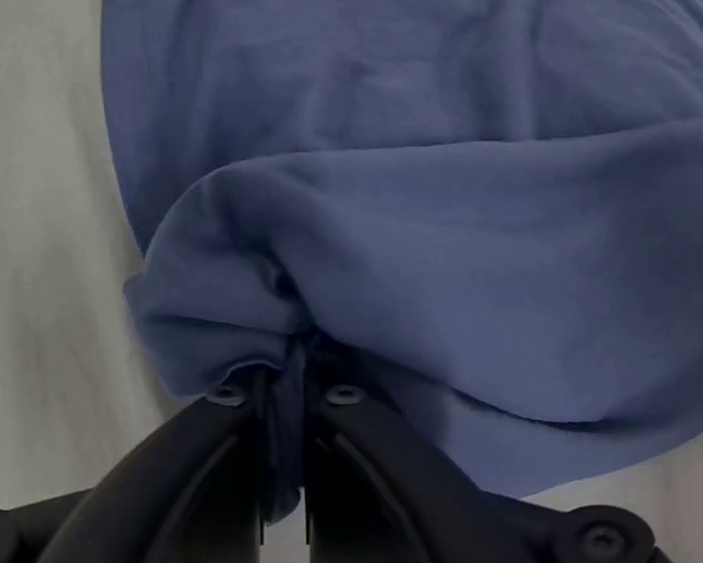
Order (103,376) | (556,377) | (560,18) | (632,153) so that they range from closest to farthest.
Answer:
(103,376)
(556,377)
(632,153)
(560,18)

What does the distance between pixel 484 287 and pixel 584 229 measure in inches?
2.10

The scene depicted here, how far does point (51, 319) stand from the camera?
11.2 centimetres

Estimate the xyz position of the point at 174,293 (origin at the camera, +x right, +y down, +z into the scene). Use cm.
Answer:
(-4.7, 0.4, 10.9)

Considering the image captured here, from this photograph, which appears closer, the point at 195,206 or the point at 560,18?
the point at 195,206

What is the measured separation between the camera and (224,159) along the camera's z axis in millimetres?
131

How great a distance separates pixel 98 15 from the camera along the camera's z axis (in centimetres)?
14.5

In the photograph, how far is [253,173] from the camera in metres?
0.119

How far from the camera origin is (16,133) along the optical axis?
12.4 cm

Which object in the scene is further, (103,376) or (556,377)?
(556,377)

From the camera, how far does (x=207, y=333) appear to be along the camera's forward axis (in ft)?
0.361

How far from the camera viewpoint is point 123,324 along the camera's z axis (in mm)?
117

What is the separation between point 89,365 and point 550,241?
6.13 inches

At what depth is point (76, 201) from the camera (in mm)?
123

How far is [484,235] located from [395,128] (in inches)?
1.93

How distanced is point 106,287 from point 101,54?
10.1cm

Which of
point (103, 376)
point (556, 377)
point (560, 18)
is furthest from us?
point (560, 18)

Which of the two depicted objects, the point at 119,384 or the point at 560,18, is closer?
the point at 119,384

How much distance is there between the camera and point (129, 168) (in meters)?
0.128

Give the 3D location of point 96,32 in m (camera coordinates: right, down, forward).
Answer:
(-0.112, -0.107, 0.143)

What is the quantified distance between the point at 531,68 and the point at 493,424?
14.3cm

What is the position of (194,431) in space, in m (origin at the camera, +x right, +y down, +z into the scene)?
(-0.030, 0.031, 0.080)

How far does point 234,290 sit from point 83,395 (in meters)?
0.058
